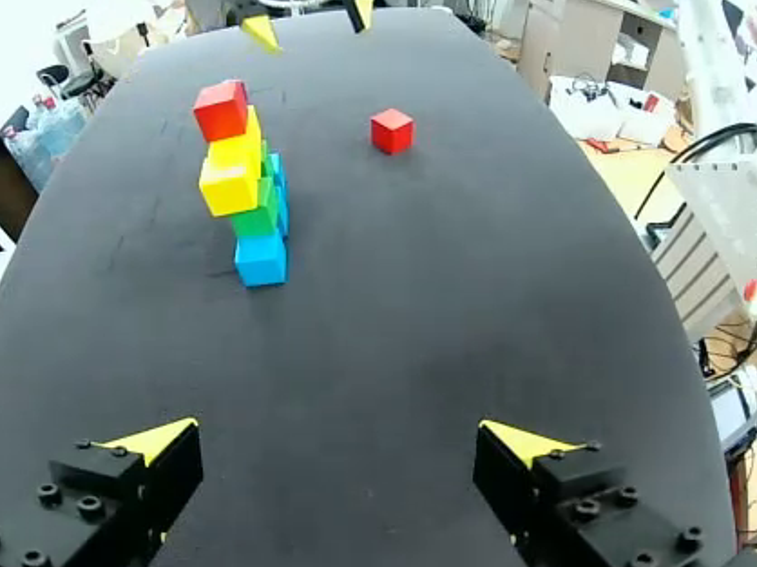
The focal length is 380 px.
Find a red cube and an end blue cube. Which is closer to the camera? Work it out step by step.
Red cube: pixel (220, 107), depth: about 22.5 cm
End blue cube: pixel (259, 256), depth: about 26.1 cm
Compare the depths: 22.5 < 26.1
Closer to the camera: red cube
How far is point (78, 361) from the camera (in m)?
0.26
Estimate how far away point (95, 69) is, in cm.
159.5
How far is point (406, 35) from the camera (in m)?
0.55
